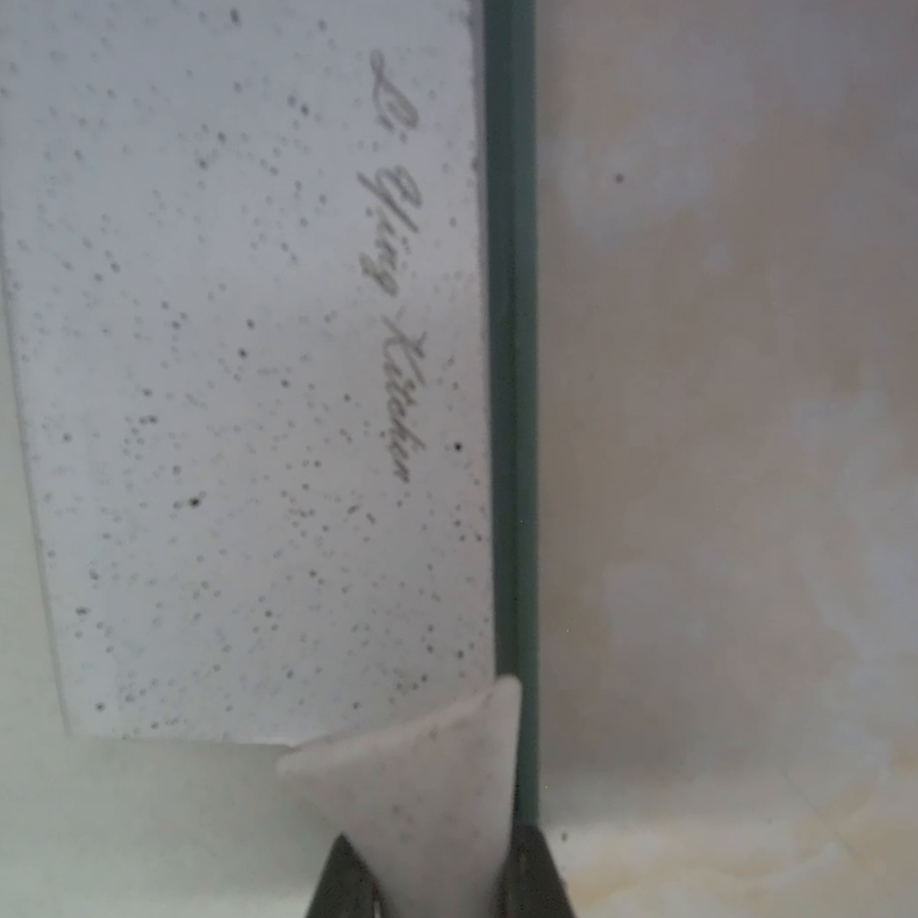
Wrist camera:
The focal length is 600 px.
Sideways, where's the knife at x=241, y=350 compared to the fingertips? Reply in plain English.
3 centimeters left, roughly.
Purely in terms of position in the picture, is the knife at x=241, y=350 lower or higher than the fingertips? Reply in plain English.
The knife at x=241, y=350 is higher in the picture.
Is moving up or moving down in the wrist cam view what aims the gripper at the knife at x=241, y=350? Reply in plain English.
Shift up, then it points at the knife at x=241, y=350.
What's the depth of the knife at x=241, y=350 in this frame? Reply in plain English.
Looks like 8 centimeters.
